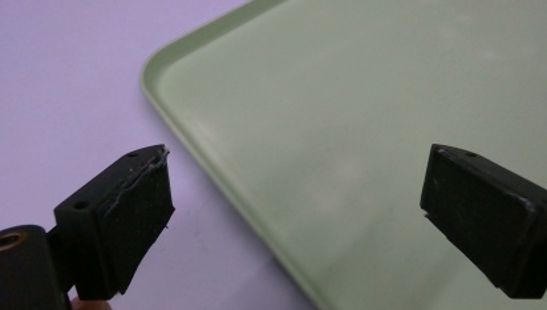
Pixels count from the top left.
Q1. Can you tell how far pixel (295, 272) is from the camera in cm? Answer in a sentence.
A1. The image puts pixel (295, 272) at a depth of 13.0cm.

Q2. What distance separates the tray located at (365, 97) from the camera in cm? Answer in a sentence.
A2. The tray located at (365, 97) is at a depth of 18.7cm.

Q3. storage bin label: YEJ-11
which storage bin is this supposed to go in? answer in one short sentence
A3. it should go in storage bin YEJ-11.

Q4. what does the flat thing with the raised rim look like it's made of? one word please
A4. plastic

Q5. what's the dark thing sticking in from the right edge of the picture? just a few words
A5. a black gripper finger

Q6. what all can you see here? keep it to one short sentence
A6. there's a pale green tray on a light purple surface, with two black gripper fingers in front.

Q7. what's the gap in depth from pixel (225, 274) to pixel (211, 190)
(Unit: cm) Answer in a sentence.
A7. Along the optical axis, pixel (211, 190) is offset behind pixel (225, 274) by 2.3cm.

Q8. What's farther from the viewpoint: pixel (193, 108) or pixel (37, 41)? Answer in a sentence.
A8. Of the two, pixel (193, 108) and pixel (37, 41), the farther is pixel (37, 41).

